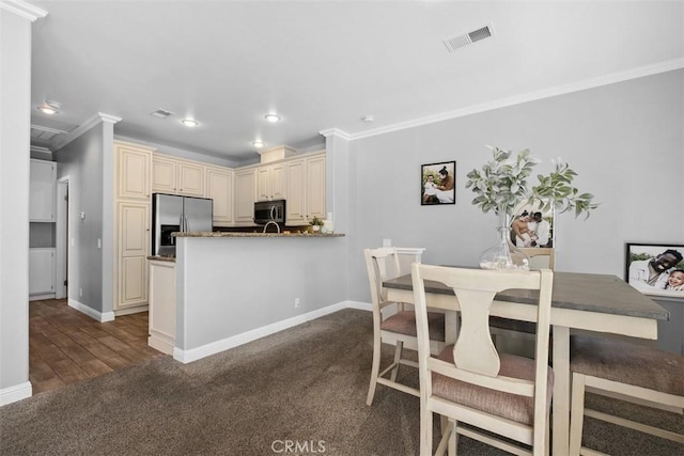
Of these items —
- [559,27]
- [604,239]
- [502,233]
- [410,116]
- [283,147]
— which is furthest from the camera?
[283,147]

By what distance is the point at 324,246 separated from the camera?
13.5 feet

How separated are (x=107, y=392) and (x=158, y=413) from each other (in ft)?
1.82

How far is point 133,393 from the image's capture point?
2.11 meters

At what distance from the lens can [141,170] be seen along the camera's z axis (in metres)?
4.33

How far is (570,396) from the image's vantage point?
57.0 inches

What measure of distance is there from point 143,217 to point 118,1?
3.08m

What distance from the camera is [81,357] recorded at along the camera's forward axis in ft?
9.04

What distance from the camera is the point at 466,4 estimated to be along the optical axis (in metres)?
1.97

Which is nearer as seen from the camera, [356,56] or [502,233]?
[502,233]

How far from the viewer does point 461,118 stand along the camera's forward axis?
12.0ft

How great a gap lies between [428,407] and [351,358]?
1462mm

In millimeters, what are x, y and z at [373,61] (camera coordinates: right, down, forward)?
(267, -1409, 2615)

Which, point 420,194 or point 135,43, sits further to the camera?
point 420,194

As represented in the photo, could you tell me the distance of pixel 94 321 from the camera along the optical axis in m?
3.88

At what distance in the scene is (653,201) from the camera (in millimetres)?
2643

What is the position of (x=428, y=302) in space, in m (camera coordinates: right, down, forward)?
(0.43, 0.37, 1.54)

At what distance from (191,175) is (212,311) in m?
3.08

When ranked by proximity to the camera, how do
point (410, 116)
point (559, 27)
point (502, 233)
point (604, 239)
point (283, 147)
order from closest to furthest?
point (502, 233) < point (559, 27) < point (604, 239) < point (410, 116) < point (283, 147)

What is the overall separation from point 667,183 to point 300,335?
3569 millimetres

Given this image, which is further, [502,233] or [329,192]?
[329,192]

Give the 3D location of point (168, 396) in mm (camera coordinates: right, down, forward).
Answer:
(-1166, 1133, 2076)

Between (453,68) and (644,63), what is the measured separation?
1.57 metres
